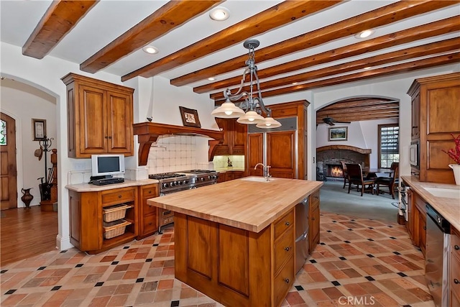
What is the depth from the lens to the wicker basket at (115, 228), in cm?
302.1
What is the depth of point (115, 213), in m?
3.016
